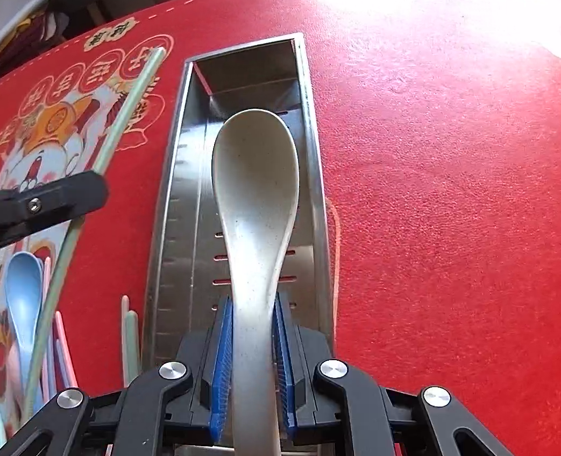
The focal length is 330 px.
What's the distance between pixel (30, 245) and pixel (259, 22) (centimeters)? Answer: Roughly 32.4 cm
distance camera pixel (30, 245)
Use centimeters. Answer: Roughly 25.2 cm
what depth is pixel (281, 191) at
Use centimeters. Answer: Roughly 12.9 cm
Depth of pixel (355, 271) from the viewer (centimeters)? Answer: Roughly 18.7 cm
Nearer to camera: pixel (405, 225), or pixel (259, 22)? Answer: Pixel (405, 225)
